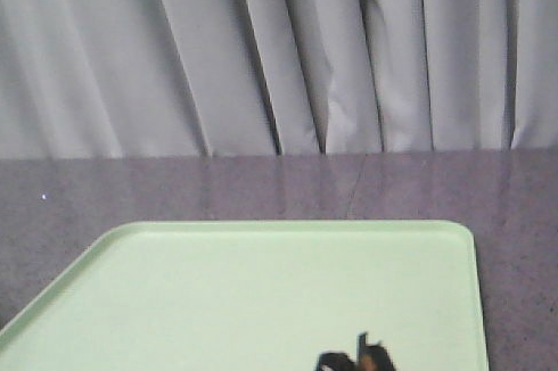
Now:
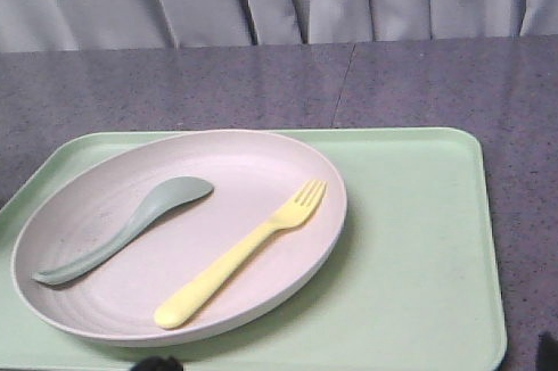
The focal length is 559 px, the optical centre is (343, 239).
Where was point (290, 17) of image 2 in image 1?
[311, 132]
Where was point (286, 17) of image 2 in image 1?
[307, 132]
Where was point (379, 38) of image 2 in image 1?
[388, 149]
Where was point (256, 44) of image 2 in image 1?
[280, 154]
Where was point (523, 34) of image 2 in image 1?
[513, 147]
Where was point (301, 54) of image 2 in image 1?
[319, 162]
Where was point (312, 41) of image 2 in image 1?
[329, 152]
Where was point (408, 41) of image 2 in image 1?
[412, 152]
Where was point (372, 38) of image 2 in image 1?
[382, 149]
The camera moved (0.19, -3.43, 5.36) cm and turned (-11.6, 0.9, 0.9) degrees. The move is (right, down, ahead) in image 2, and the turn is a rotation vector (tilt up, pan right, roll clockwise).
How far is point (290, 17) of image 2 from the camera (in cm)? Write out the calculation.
In image 1: (311, 132)
Lens distortion: small
With the camera's turn undone = (311, 132) rotated by (11.6, -0.9, -0.9) degrees = (297, 9)
Shift in y = 9 - 17 = -8 px, too small to triangulate
Depth: about 68.8 cm
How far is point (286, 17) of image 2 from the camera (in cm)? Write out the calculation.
In image 1: (307, 132)
Lens distortion: small
With the camera's turn undone = (307, 132) rotated by (11.6, -0.9, -0.9) degrees = (293, 9)
Shift in y = 9 - 17 = -8 px, too small to triangulate
Depth: about 68.9 cm
